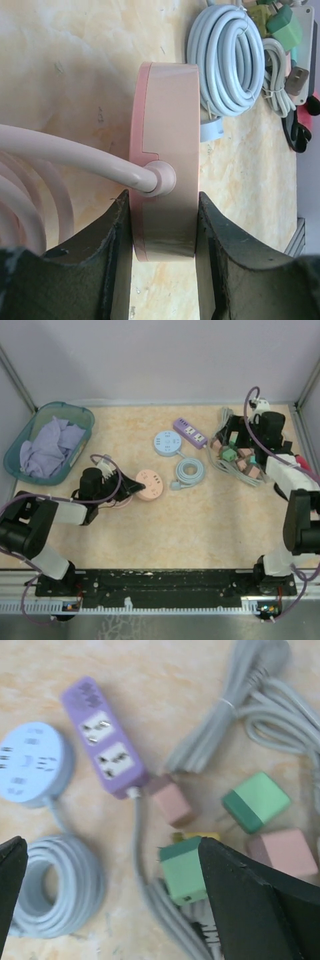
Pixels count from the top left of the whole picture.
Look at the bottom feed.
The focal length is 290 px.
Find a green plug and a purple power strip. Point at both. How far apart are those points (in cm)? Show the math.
Green plug: pixel (183, 870), depth: about 23.1 cm
Purple power strip: pixel (107, 746), depth: about 32.2 cm
Offset in the image plane: about 13.5 cm
Depth offset = 32.2 - 23.1 = 9.1 cm
Straight-line distance = sqrt(offset in the image plane^2 + depth offset^2) = sqrt(13.5^2 + 9.1^2) = 16.3 cm
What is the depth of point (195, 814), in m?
0.299
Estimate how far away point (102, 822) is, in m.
0.335
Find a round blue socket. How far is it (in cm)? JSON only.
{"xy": [32, 765], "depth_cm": 35.6}
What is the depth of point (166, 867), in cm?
23.9
